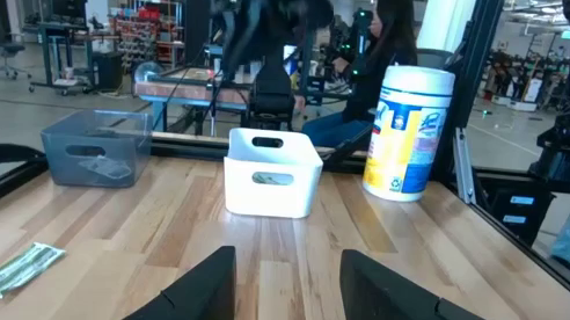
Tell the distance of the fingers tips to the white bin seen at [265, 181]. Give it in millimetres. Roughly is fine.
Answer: 417 mm
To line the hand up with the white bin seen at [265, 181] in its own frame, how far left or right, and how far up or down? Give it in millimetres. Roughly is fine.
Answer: left 7 mm; down 95 mm
